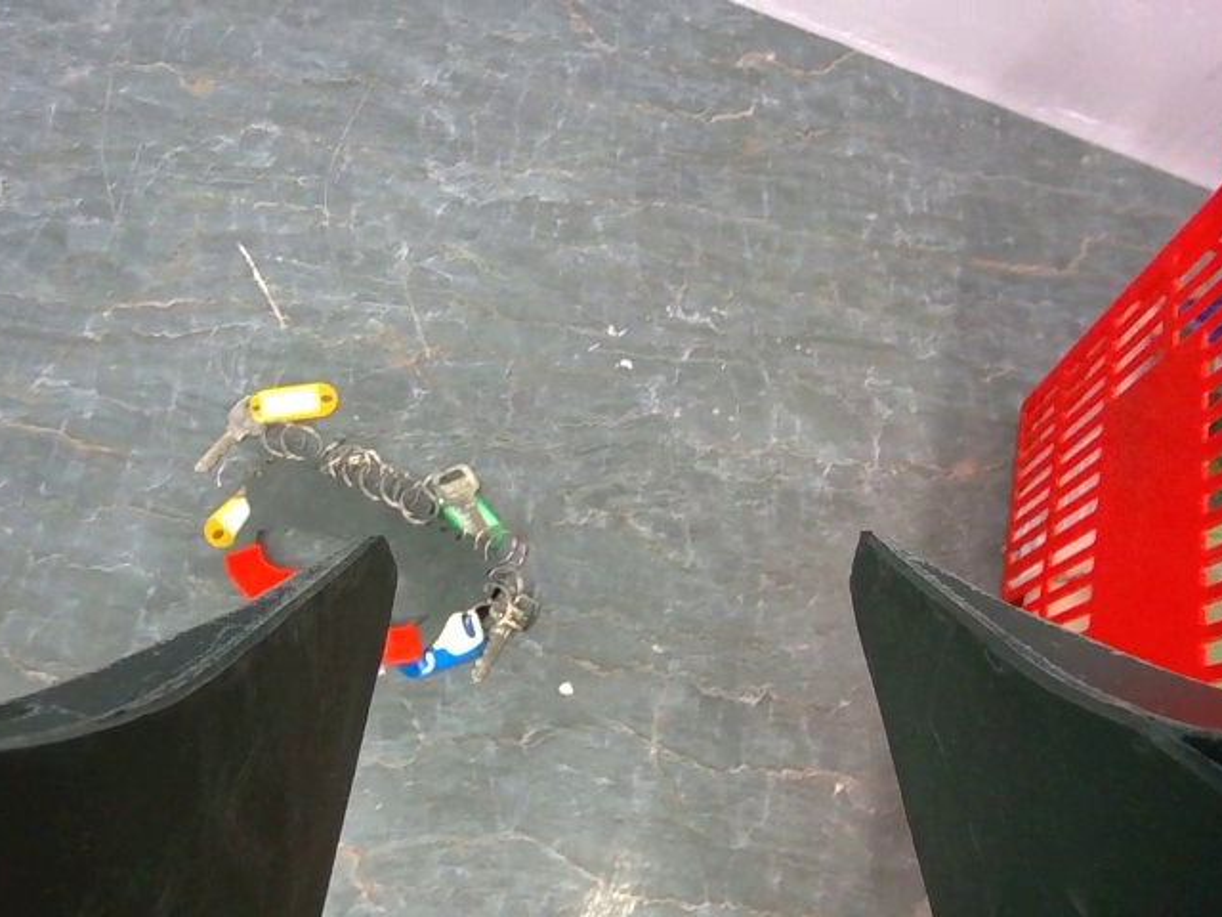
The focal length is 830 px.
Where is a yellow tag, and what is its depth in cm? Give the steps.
Position in the image: (294, 402)
Edges: (249, 409), (336, 398)
Apparent span = sqrt((336 - 249)**2 + (409 - 398)**2) = 88 px
Real span ~ 4.9 cm
Depth = focal length * real span / apparent span = 830 * 4.9 / 88 = 46.2 cm
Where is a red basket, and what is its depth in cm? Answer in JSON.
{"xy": [1156, 543], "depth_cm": 35.1}
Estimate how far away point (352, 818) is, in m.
0.407
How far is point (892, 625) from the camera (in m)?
0.128
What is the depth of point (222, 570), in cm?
44.1
